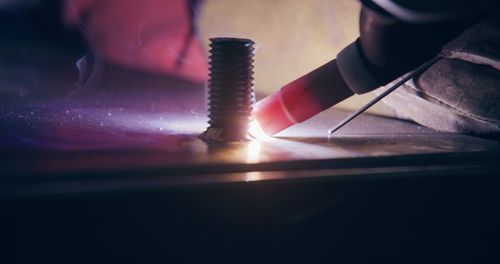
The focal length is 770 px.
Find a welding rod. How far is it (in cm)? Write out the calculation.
Location: (385, 93)
Edge pixels: (328, 133), (439, 56)
Apparent span = sqrt((439 - 328)**2 + (133 - 56)**2) = 135 px
Actual span ~ 5.7 cm
Distance = focal length * actual span / apparent span = 770 * 5.7 / 135 = 32.5 cm
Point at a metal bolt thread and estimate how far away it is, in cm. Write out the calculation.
Location: (230, 89)
Edge pixels: (227, 140), (233, 38)
Apparent span = sqrt((233 - 227)**2 + (140 - 38)**2) = 102 px
Actual span ~ 3.9 cm
Distance = focal length * actual span / apparent span = 770 * 3.9 / 102 = 29.4 cm
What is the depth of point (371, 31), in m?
0.272
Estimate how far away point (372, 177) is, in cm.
25.9
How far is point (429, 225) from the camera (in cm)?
27.0
